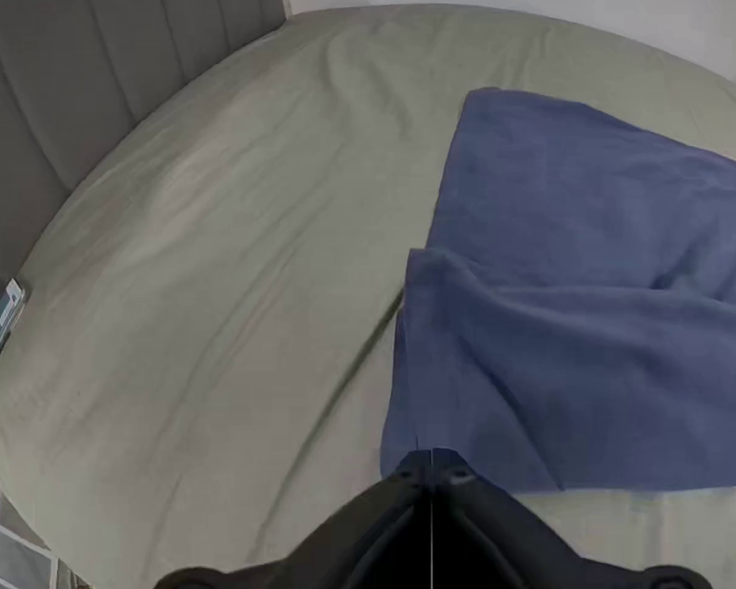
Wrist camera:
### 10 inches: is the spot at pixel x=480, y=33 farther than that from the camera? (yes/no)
yes

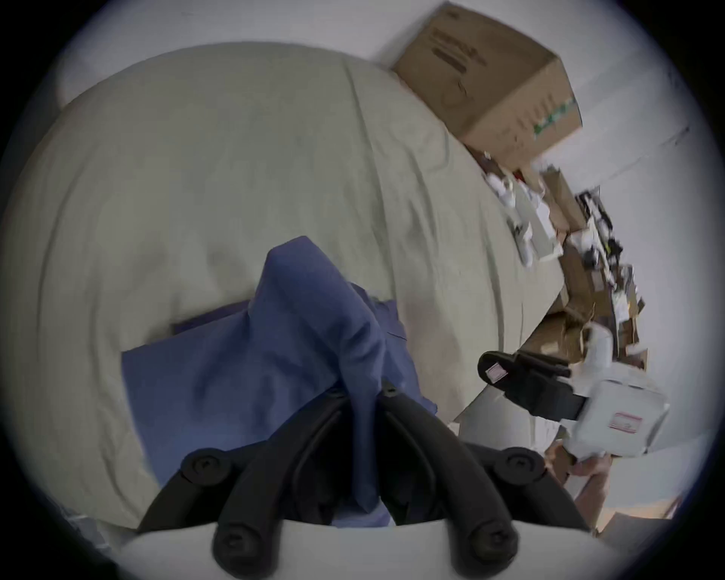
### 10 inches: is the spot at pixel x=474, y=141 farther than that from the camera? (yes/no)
yes

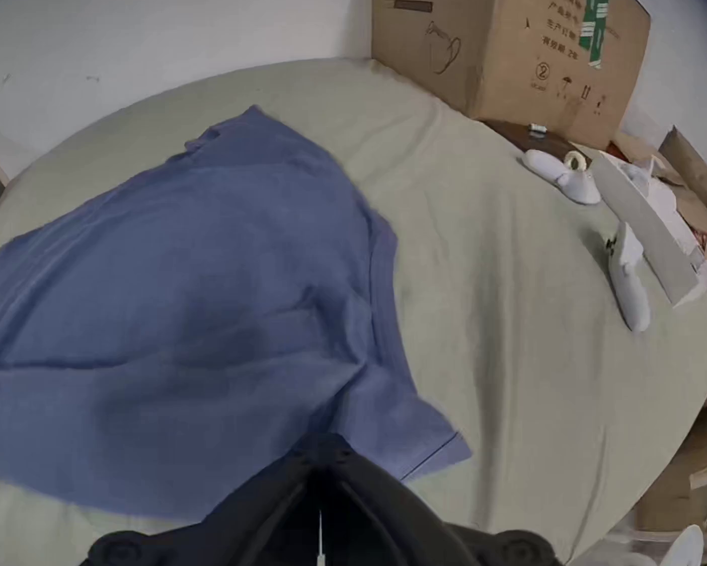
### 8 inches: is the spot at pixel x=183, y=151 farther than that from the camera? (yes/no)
yes

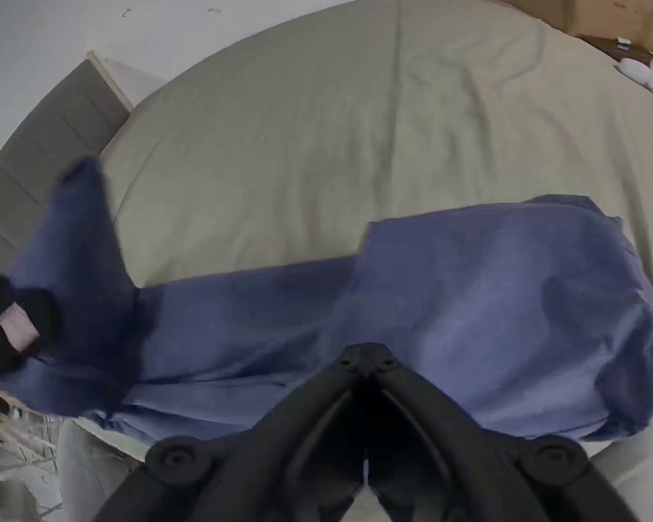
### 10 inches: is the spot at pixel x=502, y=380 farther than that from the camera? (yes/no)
no

